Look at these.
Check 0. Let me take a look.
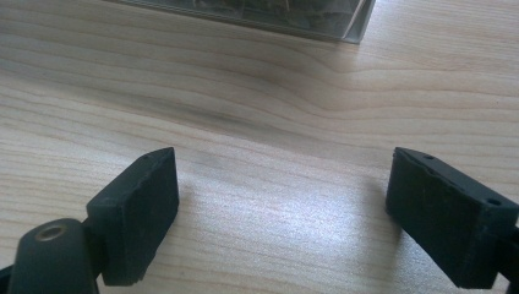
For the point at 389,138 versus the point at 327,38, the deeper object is the point at 327,38.
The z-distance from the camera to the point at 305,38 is 144 millimetres.
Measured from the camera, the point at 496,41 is 142 millimetres away.
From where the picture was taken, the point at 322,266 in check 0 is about 91 millimetres away.
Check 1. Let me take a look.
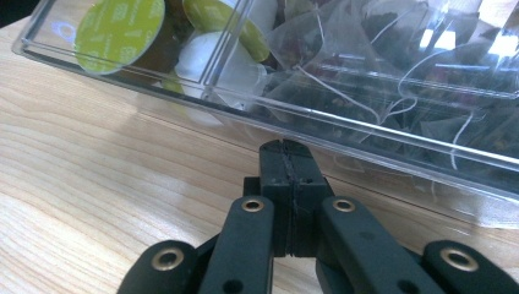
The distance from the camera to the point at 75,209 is 169 millimetres.
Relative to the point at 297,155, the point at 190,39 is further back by 44 millimetres.
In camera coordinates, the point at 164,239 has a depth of 150 millimetres.
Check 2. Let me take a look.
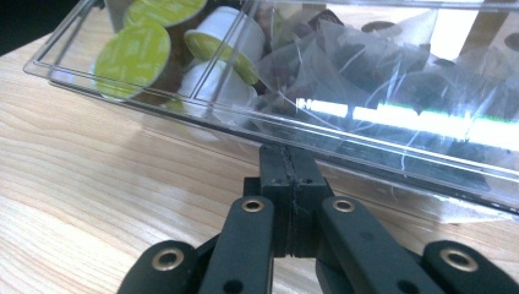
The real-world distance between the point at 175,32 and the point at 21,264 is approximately 179 millimetres.
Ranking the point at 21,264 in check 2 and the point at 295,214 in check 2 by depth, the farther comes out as the point at 21,264 in check 2.
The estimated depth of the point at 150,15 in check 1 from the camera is 123 millimetres.
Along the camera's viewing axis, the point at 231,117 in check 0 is 120 millimetres out.
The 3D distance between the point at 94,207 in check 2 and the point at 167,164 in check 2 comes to 60 millimetres.
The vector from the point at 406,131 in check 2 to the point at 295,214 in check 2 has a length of 77 millimetres.
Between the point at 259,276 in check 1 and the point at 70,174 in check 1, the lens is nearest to the point at 259,276 in check 1.
